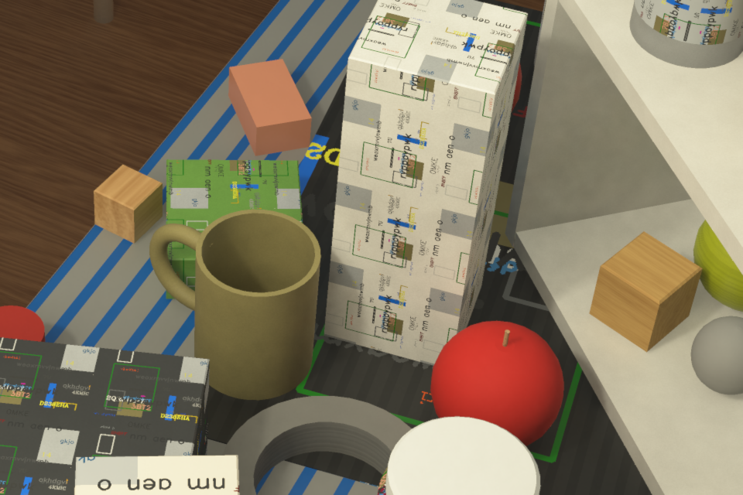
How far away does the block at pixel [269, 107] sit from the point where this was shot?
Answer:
approx. 114.0 centimeters
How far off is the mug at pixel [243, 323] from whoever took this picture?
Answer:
approx. 95.7 centimeters
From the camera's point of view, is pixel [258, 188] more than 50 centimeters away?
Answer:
yes
